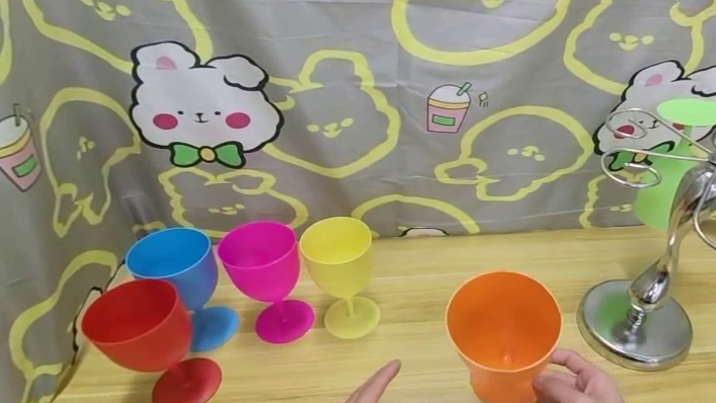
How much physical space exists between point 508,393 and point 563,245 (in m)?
0.374

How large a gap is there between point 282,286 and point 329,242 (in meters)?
0.107

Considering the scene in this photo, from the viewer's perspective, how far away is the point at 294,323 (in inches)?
26.28

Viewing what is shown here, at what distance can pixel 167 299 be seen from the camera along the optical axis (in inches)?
20.49

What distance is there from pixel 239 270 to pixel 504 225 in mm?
403

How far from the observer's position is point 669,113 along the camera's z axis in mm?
484

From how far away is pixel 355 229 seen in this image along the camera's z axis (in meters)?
0.562

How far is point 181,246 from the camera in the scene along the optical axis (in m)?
0.587

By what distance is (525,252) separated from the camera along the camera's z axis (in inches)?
28.66

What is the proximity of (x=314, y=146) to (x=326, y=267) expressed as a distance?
0.195 meters

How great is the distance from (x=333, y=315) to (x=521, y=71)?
435 millimetres

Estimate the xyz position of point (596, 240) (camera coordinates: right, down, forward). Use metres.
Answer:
(0.388, 0.072, 0.727)

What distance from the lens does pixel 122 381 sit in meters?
0.633

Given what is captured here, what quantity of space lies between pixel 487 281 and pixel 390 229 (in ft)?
1.348

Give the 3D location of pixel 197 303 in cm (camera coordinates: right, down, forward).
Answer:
(-17.9, 13.0, 60.0)

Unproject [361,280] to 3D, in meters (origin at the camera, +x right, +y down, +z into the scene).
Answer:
(0.005, 0.108, 0.601)

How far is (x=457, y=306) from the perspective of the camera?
1.182 feet

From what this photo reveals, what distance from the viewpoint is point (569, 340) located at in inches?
23.28
